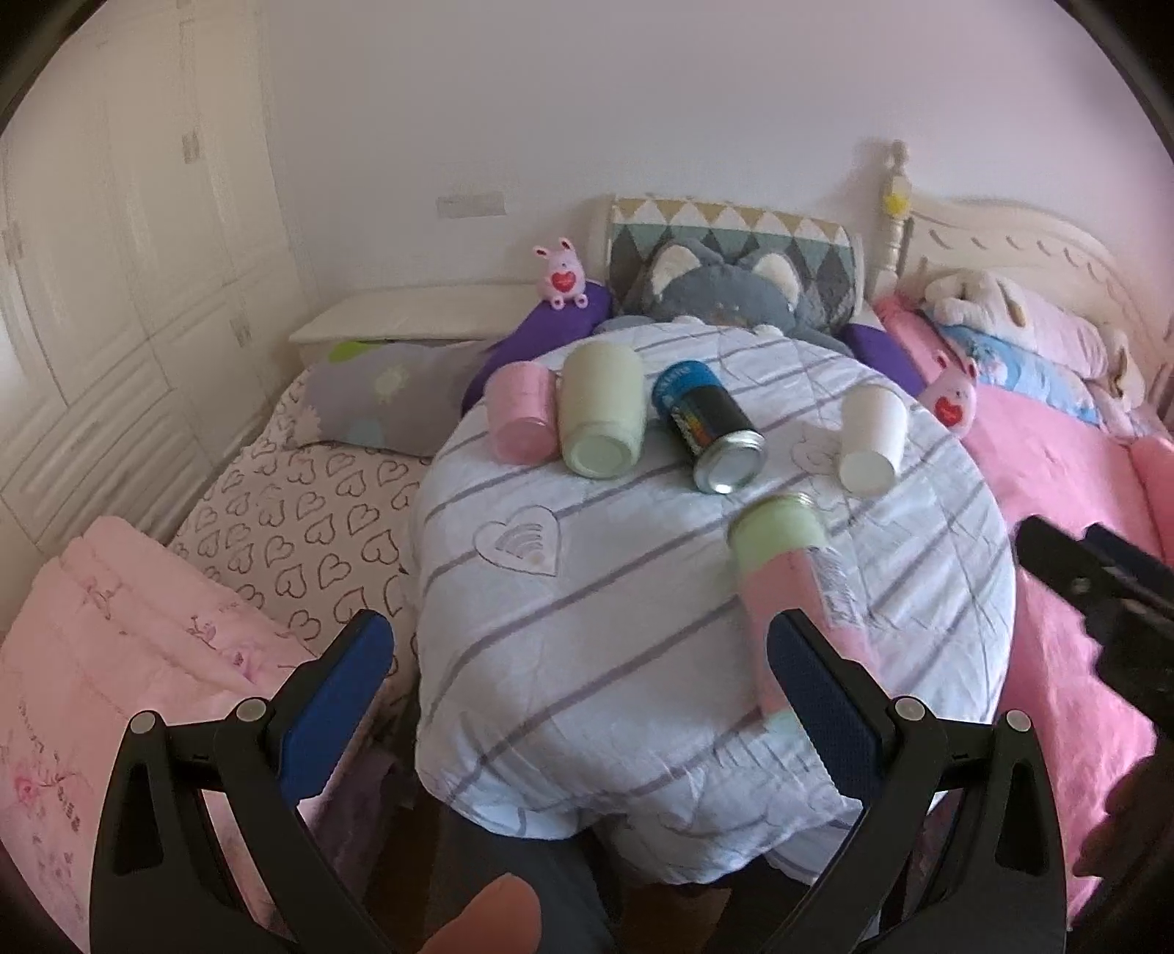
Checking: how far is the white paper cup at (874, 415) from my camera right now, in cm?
Somewhere near 32.3 centimeters.
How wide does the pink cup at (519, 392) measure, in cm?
5.5 centimeters
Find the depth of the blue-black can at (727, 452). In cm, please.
The depth is 31.4 centimeters.
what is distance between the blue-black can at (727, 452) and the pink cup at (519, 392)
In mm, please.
171 millimeters
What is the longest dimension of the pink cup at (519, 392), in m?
Looks like 0.087 meters.
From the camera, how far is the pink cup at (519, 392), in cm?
36.3 centimeters from the camera.
